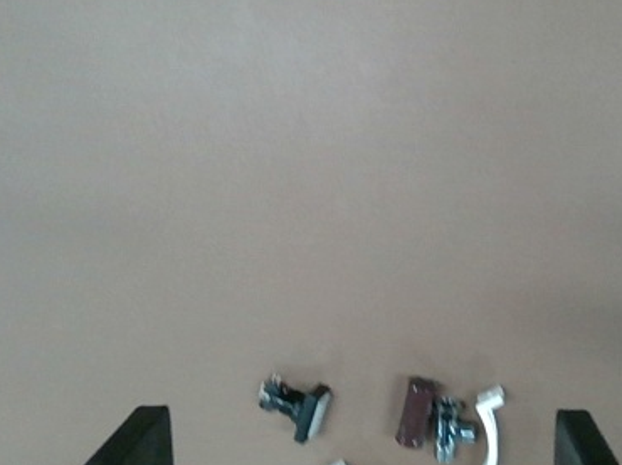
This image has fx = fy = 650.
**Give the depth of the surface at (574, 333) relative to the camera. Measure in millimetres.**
586mm

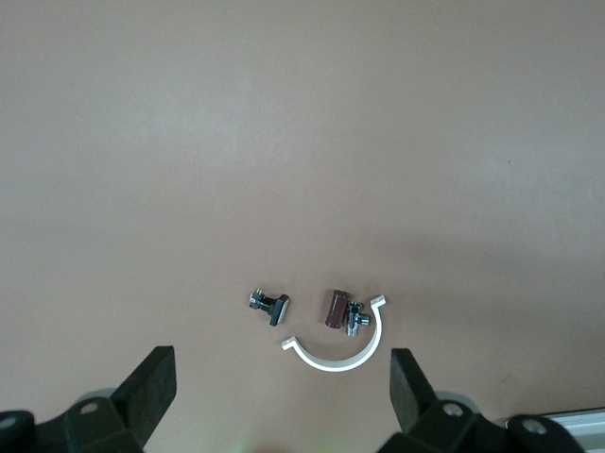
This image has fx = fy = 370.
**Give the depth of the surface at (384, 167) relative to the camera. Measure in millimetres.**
612mm

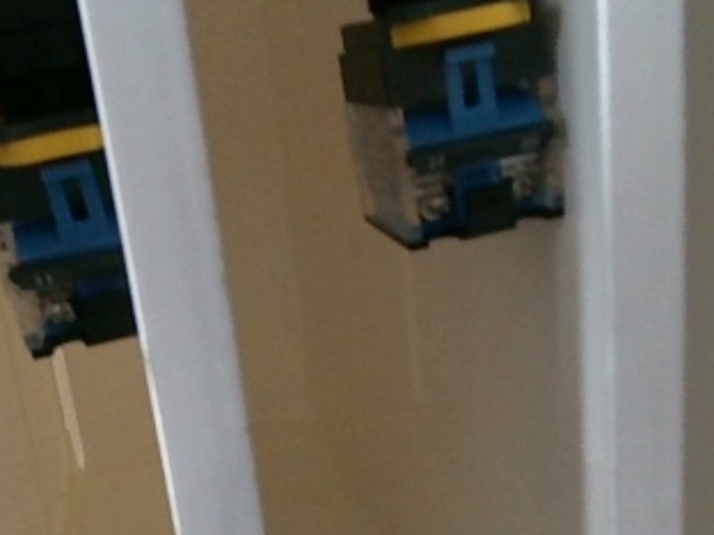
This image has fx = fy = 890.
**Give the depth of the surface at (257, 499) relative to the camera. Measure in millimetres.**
116mm

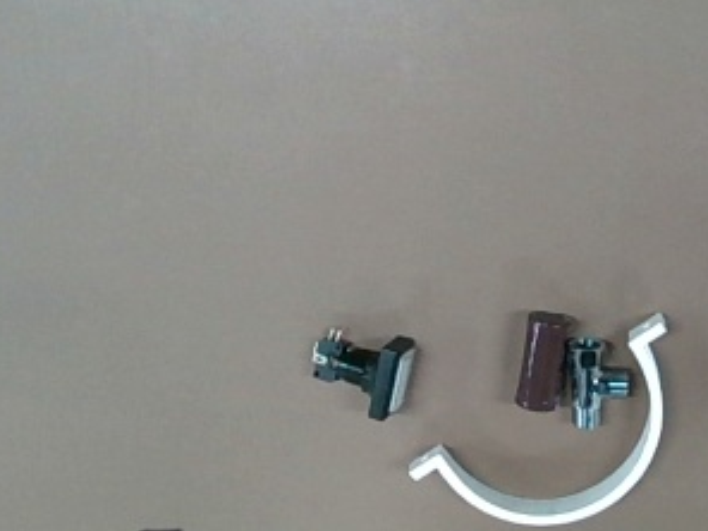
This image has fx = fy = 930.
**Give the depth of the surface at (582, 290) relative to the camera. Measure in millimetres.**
600mm

